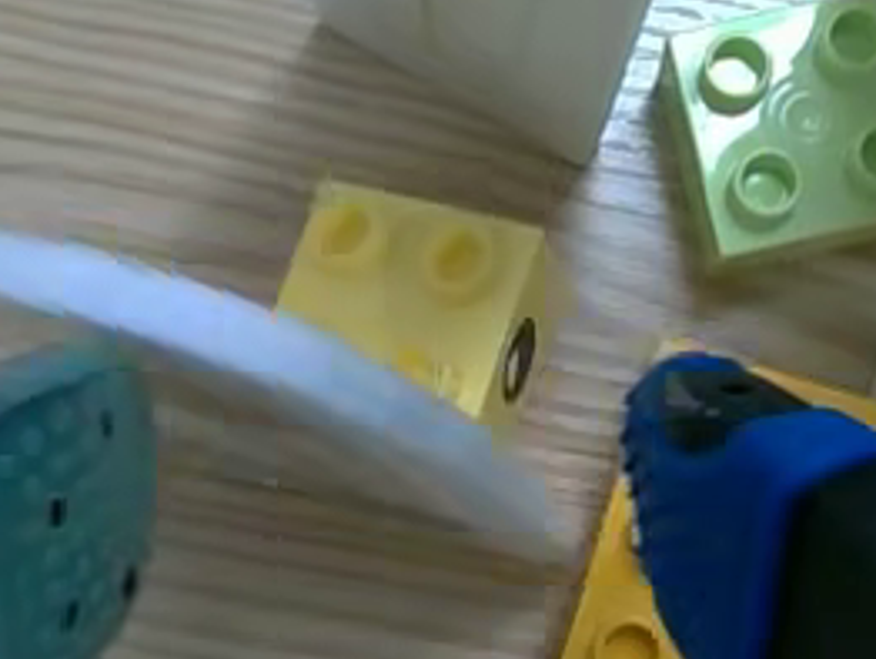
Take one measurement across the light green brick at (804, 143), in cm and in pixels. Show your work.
Physical size: about 3.3 cm
Endpoints: (774, 10), (828, 244)
Size in pixels = sqrt((828 - 774)^2 + (244 - 10)^2) = 240 px
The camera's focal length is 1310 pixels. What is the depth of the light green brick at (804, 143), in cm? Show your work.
Distance from the camera = focal length * physical size / size in pixels = 1310 * 3.3 / 240 = 18.0 cm
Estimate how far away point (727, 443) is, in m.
0.12
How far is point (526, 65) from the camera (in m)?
0.18
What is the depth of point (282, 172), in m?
0.20
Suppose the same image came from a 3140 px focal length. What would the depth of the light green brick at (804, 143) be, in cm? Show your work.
Distance from the camera = focal length * physical size / size in pixels = 3140 * 3.3 / 240 = 43.2 cm
